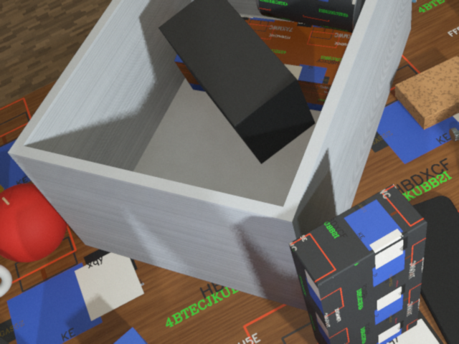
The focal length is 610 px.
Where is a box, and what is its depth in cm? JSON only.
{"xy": [239, 75], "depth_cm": 56.0}
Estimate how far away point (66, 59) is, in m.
1.885
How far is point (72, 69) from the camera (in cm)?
57.5
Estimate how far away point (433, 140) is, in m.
0.649
